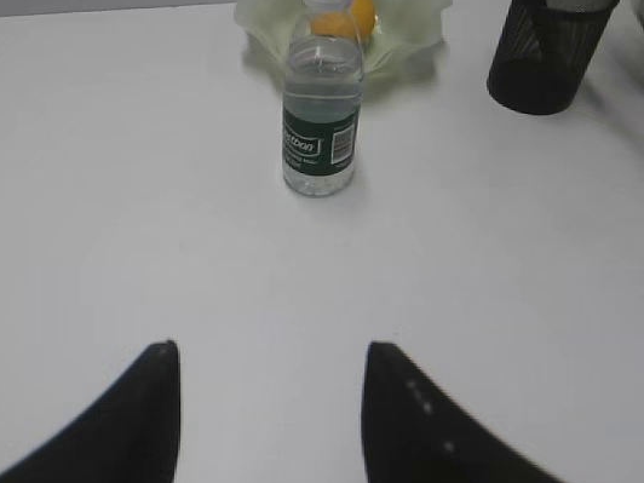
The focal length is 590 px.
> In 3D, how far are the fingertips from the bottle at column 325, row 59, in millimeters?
about 319 mm
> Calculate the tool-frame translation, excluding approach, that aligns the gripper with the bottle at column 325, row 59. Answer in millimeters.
41 mm right / 37 mm up
